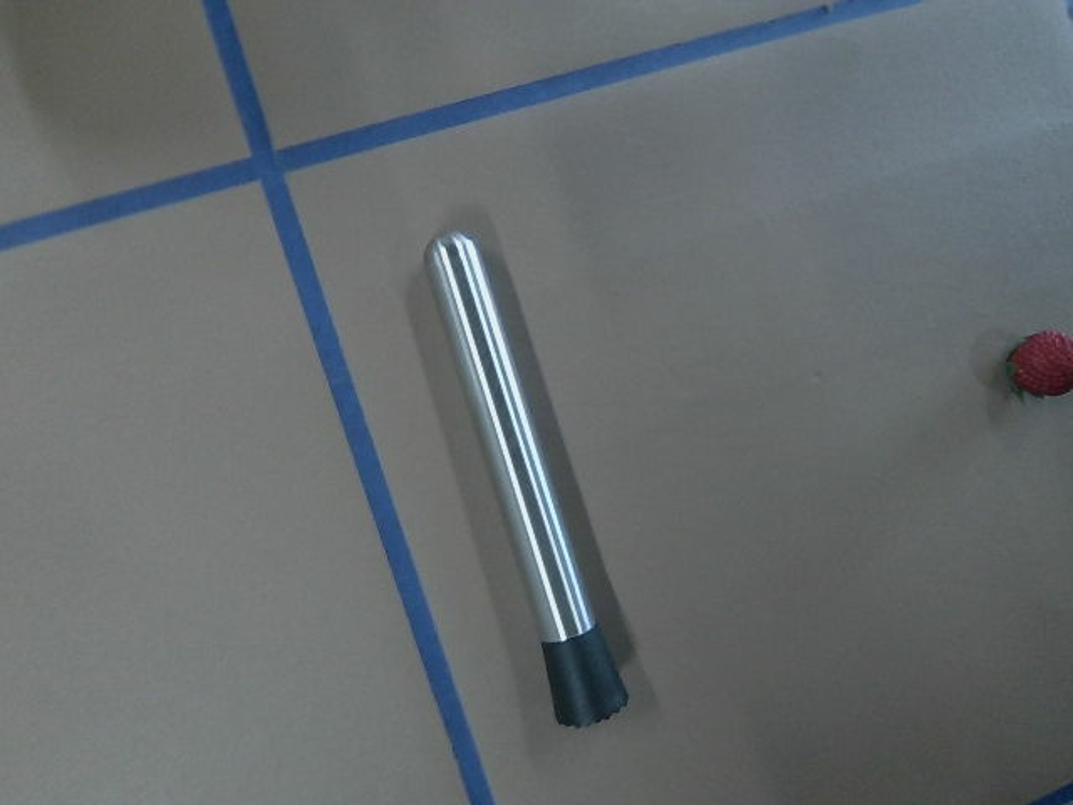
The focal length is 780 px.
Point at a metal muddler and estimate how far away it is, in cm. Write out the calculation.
Position in the image: (582, 675)
Opposite edges: (457, 233), (595, 720)
Size in the image = sqrt((595 - 457)^2 + (720 - 233)^2) = 506 px
Actual size: about 20.6 cm
Depth = focal length * actual size / size in the image = 780 * 20.6 / 506 = 31.8 cm
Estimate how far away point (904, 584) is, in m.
0.369
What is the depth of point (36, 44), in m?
0.308
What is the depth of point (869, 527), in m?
0.366
